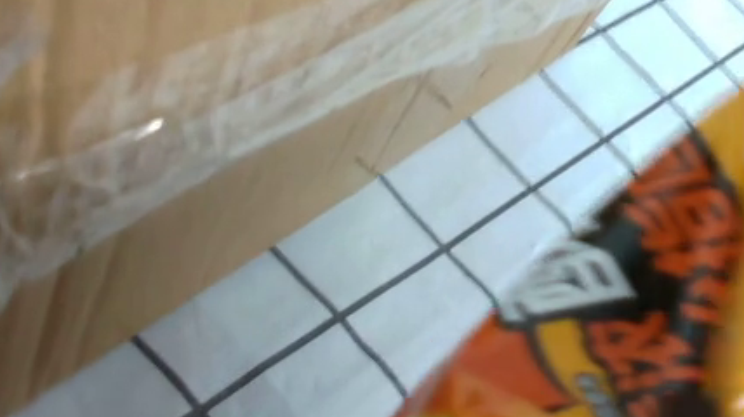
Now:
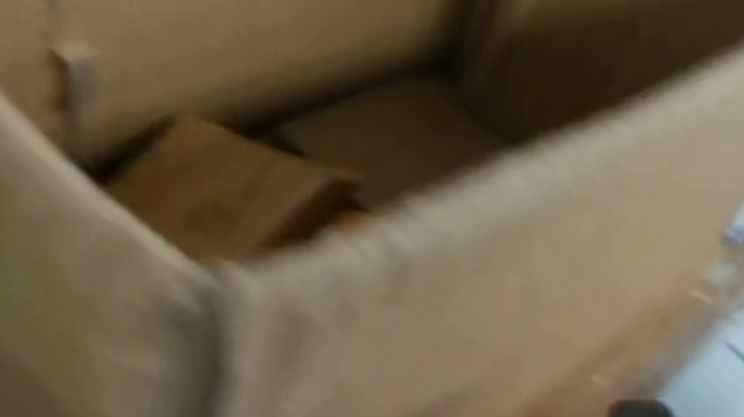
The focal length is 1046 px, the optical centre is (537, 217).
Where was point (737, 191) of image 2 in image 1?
out of view
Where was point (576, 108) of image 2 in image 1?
out of view
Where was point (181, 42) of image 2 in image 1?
out of view
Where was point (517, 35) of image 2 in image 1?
out of view
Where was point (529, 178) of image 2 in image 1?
out of view
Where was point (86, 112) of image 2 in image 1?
out of view
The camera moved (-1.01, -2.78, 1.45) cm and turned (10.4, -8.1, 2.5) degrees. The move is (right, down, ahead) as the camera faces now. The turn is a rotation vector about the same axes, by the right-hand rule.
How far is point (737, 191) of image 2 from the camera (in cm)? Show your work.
Match in image 1: out of view, so can't triangulate
Depth ~ 17.6 cm
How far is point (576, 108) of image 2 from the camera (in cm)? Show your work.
Match in image 1: out of view, so can't triangulate
Depth ~ 39.9 cm
